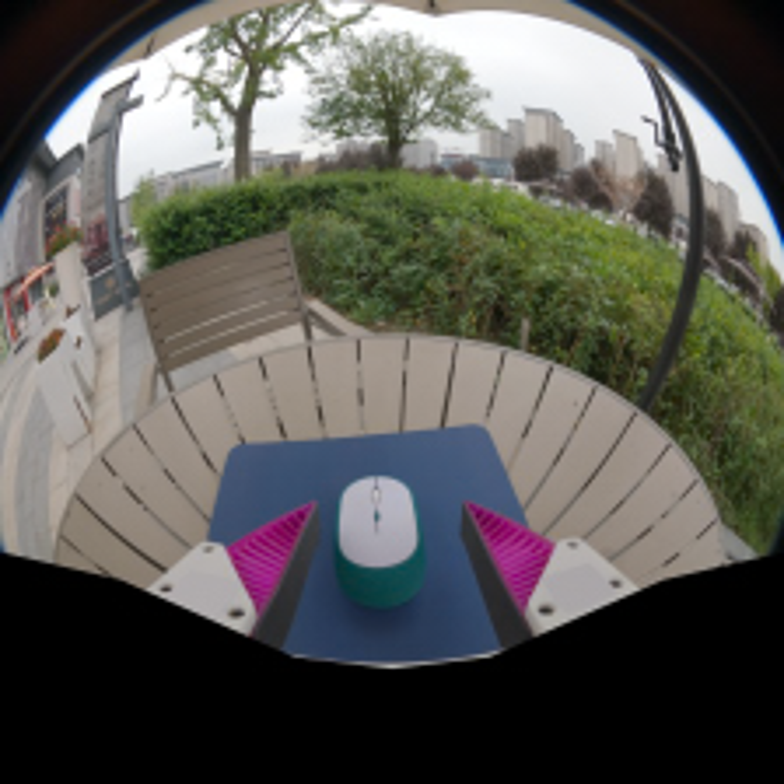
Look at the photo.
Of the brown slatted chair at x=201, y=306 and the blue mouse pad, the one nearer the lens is the blue mouse pad.
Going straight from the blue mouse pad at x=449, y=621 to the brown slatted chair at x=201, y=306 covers 864 mm.
